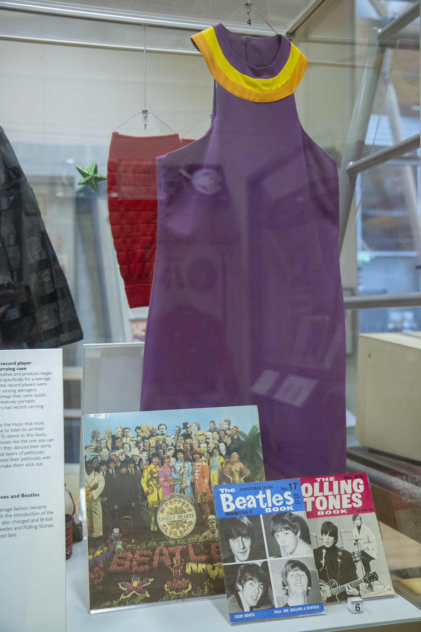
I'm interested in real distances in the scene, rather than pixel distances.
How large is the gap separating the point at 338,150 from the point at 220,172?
334 millimetres

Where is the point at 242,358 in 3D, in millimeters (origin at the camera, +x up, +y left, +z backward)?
(-83, -61, -945)

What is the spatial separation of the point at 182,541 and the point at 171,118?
2.74 ft

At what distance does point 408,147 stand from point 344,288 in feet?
1.01

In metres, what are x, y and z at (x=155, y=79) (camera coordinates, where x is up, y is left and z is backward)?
(0.50, 0.12, -1.02)

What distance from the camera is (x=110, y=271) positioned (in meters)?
1.07

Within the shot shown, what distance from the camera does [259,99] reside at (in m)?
0.94

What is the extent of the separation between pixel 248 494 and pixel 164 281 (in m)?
0.41

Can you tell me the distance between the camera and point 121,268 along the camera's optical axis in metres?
1.07

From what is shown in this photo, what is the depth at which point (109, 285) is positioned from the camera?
3.52ft

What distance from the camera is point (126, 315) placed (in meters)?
1.08

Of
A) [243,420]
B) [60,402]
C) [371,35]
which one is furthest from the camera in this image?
[371,35]

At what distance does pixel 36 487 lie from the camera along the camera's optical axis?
0.70 m

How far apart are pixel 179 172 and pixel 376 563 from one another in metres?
0.77

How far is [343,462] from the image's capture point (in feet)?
3.26

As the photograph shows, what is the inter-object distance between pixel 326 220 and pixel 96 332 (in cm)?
55

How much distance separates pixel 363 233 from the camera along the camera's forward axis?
42.7 inches

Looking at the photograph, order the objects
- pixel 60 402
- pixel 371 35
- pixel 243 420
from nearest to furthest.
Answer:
pixel 60 402, pixel 243 420, pixel 371 35

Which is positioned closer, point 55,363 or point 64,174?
point 55,363

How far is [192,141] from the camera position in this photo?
104cm

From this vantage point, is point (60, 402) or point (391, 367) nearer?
point (60, 402)

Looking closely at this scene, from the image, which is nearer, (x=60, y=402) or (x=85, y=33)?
(x=60, y=402)

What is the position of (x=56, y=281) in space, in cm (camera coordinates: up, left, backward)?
(7, 32, -100)
